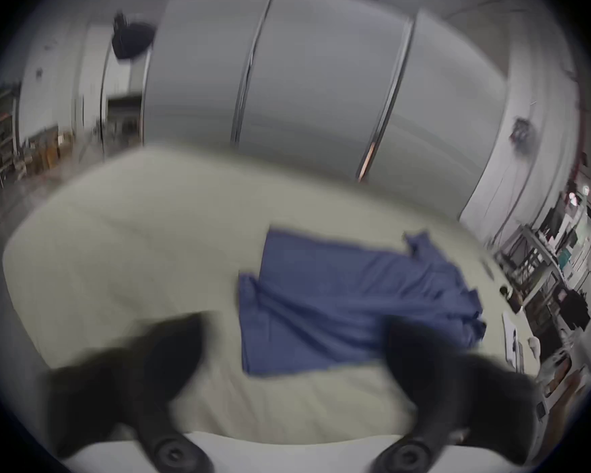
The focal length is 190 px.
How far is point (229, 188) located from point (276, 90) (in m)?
1.003

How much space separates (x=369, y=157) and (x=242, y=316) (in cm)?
140.5

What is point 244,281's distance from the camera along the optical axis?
1.039 ft

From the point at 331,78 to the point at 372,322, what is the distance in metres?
1.403

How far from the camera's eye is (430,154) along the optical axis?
1.202m

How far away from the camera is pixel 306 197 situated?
2.051 ft

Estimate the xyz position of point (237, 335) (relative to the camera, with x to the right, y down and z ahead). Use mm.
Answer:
(-84, 144, 247)

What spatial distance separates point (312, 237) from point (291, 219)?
0.080 metres

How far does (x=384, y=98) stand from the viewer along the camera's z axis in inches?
40.23

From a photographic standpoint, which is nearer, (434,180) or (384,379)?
(384,379)

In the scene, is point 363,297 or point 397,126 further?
point 397,126

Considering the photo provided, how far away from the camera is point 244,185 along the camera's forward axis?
58.9 centimetres

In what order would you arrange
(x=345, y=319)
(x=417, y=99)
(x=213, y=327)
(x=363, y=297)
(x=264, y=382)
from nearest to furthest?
(x=264, y=382), (x=213, y=327), (x=345, y=319), (x=363, y=297), (x=417, y=99)

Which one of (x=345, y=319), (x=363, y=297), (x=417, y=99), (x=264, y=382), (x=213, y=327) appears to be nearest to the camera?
(x=264, y=382)

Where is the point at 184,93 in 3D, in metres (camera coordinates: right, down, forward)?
(-0.869, -1.108, 1.041)

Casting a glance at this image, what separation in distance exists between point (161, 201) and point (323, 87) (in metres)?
1.234

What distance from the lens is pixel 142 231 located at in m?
0.331

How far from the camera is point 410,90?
36.96 inches

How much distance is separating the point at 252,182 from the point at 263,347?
518 mm

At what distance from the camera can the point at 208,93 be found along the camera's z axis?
1061mm

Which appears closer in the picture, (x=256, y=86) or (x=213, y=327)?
(x=213, y=327)

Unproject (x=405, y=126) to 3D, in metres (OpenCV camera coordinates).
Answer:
(0.822, -0.808, 1.107)

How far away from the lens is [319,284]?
1.178 ft
